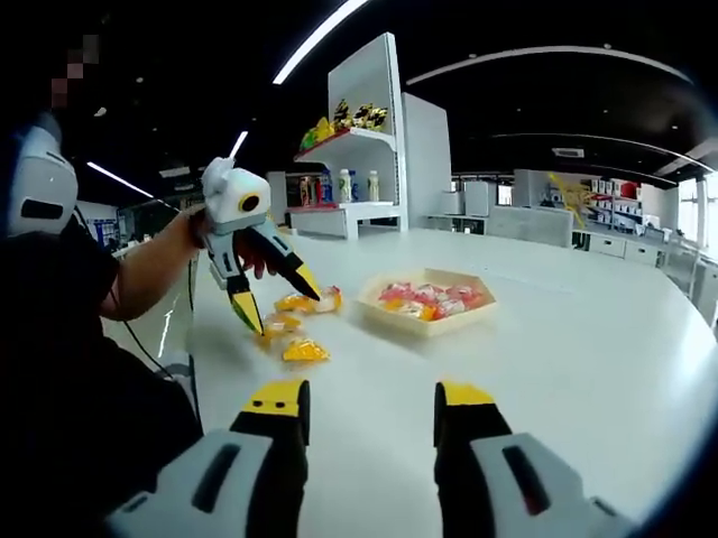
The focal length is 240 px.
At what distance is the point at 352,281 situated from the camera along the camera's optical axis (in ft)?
1.660

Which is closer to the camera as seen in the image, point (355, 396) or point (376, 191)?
point (355, 396)

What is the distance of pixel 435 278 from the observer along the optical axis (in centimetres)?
43.9

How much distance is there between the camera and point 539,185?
4.308m

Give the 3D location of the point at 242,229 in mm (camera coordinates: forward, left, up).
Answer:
(262, 158, 52)

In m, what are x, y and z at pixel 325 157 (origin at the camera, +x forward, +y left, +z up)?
(1.391, 0.283, 0.733)

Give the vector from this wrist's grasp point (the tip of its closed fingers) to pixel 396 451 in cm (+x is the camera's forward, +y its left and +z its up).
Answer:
(0.4, -0.8, -7.4)

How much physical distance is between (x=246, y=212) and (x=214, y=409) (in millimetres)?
214

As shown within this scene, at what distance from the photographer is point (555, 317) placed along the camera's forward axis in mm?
278

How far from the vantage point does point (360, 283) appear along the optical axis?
0.497m

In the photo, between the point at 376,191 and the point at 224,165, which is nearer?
the point at 224,165

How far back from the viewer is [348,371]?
22.7 centimetres

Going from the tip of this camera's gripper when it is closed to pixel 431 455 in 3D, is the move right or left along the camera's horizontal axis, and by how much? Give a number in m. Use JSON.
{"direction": "right", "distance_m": 0.032}

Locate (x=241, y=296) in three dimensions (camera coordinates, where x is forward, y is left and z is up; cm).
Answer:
(21.8, 13.2, -2.7)

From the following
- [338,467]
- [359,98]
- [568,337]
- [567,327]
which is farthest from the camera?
[359,98]

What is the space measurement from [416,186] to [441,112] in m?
1.613

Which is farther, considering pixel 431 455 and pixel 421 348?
pixel 421 348

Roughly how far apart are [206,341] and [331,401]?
0.220m

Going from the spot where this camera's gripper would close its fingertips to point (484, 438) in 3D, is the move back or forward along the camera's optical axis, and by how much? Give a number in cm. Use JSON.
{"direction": "back", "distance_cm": 7.2}

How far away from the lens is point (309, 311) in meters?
0.361

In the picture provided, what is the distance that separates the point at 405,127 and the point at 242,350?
10.143ft

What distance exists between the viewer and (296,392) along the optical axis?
8.7 centimetres

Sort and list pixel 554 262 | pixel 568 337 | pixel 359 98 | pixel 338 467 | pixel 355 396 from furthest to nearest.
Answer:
pixel 359 98, pixel 554 262, pixel 568 337, pixel 355 396, pixel 338 467

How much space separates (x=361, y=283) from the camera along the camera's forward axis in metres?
0.497

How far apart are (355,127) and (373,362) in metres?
1.111

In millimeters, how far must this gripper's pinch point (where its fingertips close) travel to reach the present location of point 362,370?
114

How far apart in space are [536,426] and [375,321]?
0.821 feet
